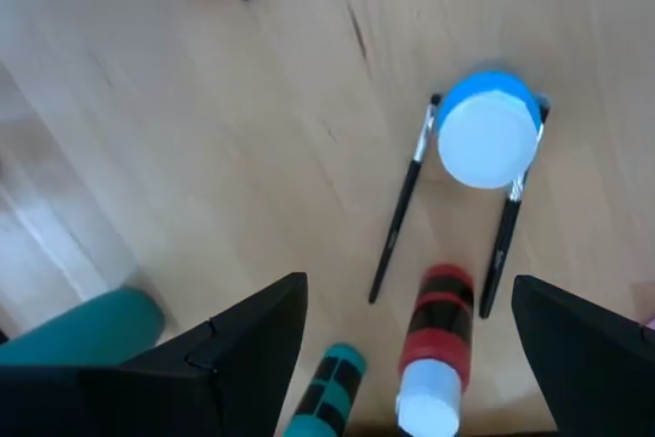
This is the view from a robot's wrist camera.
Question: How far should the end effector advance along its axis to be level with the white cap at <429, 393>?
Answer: 3.0cm

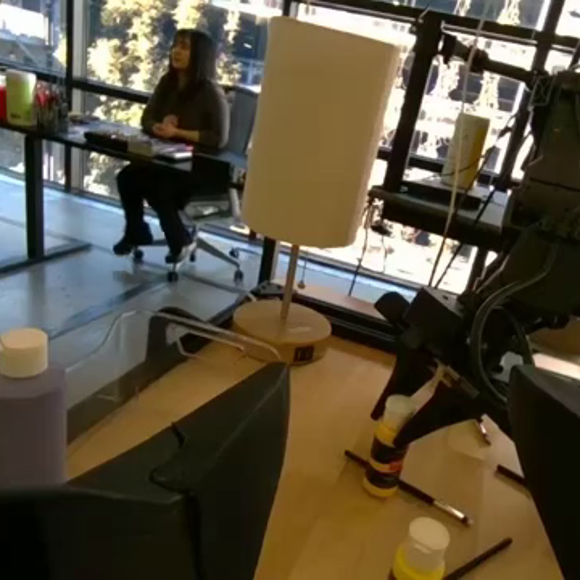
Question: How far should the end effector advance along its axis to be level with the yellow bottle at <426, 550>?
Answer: 15.8cm

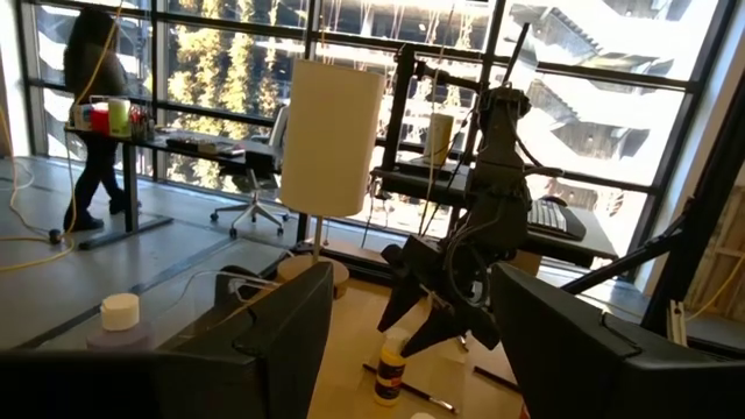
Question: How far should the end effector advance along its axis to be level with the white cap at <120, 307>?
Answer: 17.2cm

